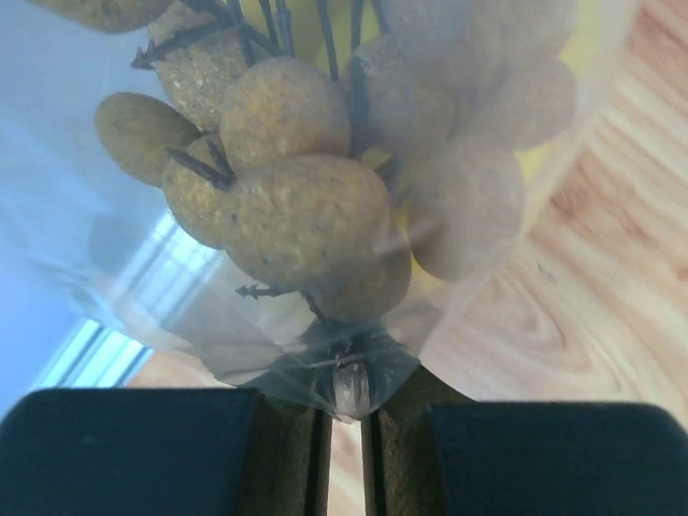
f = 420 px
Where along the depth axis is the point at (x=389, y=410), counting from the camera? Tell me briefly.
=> The camera is 65 mm from the point at (x=389, y=410).
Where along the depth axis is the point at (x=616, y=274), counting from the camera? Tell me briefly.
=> The camera is 205 mm from the point at (x=616, y=274).
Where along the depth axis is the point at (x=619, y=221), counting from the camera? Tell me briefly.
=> The camera is 202 mm from the point at (x=619, y=221).
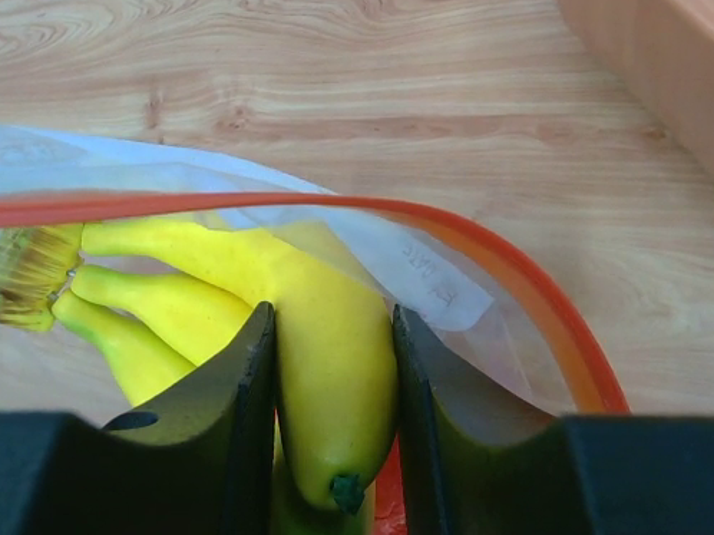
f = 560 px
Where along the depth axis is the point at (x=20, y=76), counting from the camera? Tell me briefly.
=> The camera is 546 mm from the point at (x=20, y=76).
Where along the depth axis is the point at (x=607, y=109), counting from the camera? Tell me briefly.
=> The camera is 295 mm from the point at (x=607, y=109).
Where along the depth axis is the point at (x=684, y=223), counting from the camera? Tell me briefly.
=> The camera is 272 mm from the point at (x=684, y=223).
